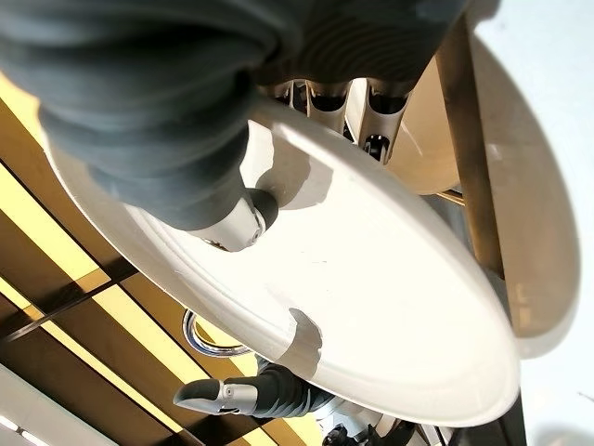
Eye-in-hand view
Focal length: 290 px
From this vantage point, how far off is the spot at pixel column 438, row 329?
Roughly 0.150 m.
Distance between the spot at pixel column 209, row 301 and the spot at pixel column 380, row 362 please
Roughly 0.148 m.
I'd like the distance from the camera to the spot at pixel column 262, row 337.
Roughly 0.267 m.
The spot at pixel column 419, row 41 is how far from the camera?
Roughly 0.073 m.
